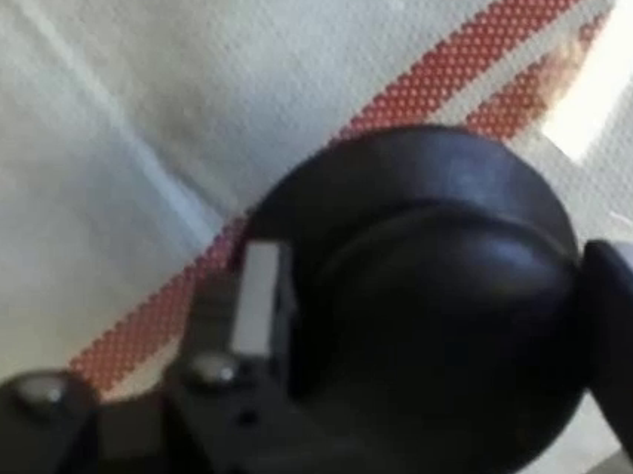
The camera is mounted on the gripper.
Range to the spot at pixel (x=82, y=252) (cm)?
20.0 cm
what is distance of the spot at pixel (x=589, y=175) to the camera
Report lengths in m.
0.214 m
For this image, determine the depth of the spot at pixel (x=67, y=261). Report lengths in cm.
20.0 cm
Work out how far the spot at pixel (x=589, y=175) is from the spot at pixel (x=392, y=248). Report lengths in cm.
7.3 cm
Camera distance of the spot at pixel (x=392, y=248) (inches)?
6.1 in
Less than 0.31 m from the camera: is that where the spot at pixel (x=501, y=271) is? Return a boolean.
True
